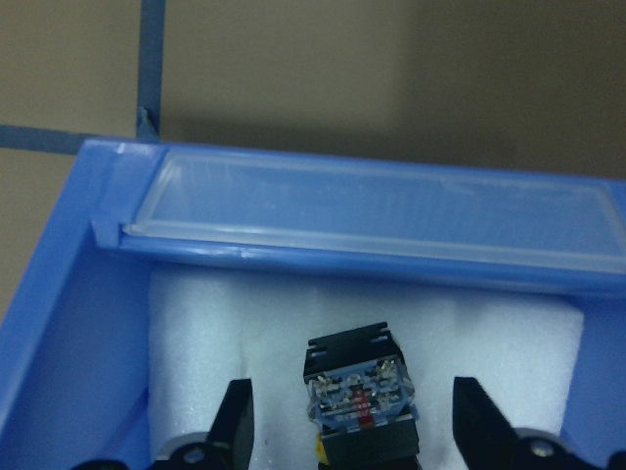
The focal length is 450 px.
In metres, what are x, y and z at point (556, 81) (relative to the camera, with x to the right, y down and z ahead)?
(0.101, -0.065, 0.189)

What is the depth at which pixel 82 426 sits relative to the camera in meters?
0.141

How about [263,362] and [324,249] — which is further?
[263,362]

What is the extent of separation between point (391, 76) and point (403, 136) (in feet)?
0.082

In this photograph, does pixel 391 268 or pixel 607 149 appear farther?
pixel 607 149

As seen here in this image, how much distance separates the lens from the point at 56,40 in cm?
18.8

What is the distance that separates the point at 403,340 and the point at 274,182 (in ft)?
0.277

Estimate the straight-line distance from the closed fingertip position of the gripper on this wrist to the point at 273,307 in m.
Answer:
0.046

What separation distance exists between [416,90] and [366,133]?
1.07 inches

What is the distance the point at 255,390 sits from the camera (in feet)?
0.613

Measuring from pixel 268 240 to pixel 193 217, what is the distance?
24 millimetres

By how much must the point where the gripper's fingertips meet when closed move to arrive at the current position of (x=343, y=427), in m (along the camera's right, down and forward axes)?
(-0.003, 0.008, -0.004)

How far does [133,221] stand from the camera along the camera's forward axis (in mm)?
136

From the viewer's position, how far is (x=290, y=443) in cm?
19.1

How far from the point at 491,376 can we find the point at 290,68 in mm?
152

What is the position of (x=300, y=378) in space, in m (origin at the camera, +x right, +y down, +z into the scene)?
(-0.006, 0.058, 0.186)

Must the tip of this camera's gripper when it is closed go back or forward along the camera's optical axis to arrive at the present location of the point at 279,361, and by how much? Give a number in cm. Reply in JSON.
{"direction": "forward", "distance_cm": 2.4}

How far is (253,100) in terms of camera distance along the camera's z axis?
0.192 meters

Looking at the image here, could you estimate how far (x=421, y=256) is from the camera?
13.8 centimetres

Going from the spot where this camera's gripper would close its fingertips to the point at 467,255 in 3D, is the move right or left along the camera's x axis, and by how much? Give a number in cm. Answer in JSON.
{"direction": "right", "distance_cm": 3.4}

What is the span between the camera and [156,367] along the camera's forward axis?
185 millimetres

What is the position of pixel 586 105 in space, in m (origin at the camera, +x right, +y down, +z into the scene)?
(0.114, -0.056, 0.191)

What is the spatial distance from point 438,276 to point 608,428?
86mm

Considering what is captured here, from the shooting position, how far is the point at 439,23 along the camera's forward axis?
0.608 ft

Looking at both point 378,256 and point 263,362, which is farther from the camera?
point 263,362
